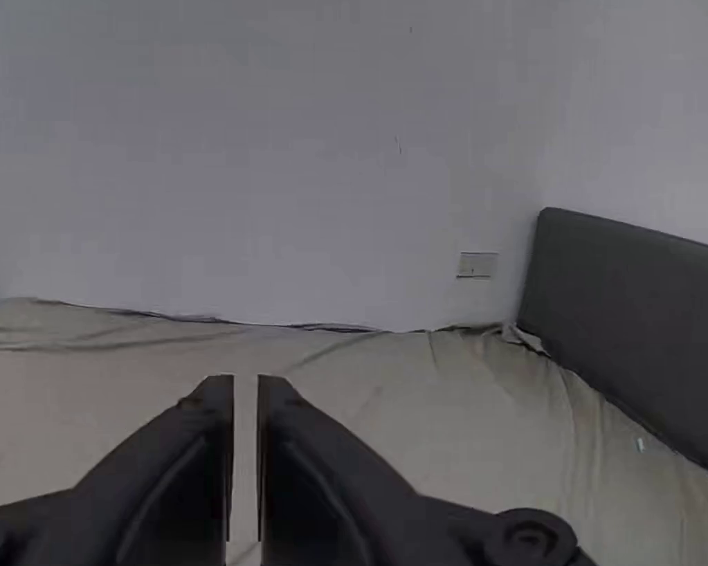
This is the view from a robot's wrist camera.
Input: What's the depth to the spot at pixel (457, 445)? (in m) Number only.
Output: 0.863
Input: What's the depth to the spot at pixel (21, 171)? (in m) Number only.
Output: 0.902
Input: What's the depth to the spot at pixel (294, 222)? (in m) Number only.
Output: 1.227
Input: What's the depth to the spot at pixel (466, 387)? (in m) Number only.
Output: 1.121
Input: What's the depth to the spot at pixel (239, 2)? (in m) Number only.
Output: 0.951
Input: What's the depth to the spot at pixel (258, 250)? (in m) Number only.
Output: 1.223
